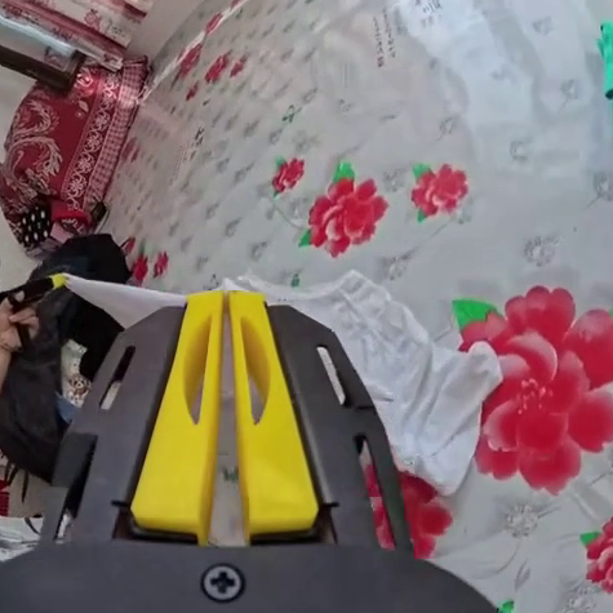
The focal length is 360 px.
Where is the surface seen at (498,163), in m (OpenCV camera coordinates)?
(0.261, -0.181, 0.434)

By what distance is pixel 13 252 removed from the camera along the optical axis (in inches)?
65.70

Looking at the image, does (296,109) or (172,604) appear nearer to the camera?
(172,604)

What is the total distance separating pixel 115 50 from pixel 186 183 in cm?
135.6

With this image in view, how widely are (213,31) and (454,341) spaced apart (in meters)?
1.553

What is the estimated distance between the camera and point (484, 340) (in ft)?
1.306

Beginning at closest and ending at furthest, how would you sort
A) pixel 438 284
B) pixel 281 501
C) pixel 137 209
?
pixel 281 501 < pixel 438 284 < pixel 137 209

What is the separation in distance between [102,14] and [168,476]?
2194 millimetres

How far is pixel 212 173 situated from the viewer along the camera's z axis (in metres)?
0.906

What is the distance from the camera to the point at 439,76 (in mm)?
518

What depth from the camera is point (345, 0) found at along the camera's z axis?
72.8 centimetres

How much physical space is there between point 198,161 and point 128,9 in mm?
1229

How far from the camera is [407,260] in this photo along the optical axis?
48.9cm

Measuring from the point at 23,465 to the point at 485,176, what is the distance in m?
1.348

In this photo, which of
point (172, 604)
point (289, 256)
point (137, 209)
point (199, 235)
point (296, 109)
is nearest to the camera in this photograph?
point (172, 604)

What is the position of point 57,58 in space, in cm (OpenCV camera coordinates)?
(-129.6, -143.0, 141.5)

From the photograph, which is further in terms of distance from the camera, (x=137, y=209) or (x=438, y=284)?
(x=137, y=209)

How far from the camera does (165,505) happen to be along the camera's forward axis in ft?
0.187

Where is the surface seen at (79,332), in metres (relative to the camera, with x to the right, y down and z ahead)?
(-0.668, 0.078, 0.928)

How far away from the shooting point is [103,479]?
57 millimetres

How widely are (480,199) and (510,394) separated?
237mm

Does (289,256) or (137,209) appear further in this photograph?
(137,209)

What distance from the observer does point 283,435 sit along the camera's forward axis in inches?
2.92
